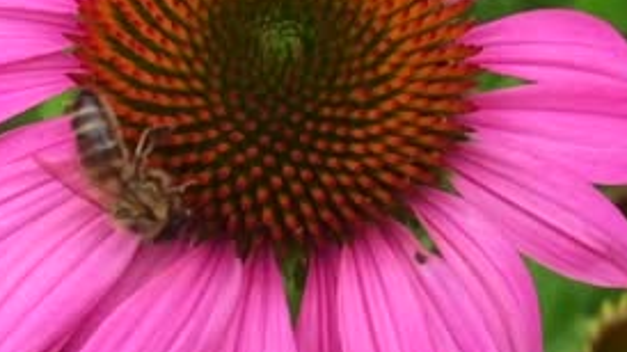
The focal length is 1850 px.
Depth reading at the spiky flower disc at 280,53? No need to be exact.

approx. 17 cm

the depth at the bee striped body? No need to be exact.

approx. 15 cm

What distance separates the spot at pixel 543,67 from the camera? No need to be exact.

approx. 17 cm

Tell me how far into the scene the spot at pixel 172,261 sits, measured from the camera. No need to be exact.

approx. 16 cm

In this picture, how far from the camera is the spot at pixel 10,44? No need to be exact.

approx. 16 cm

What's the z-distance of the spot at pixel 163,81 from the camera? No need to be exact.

approx. 16 cm

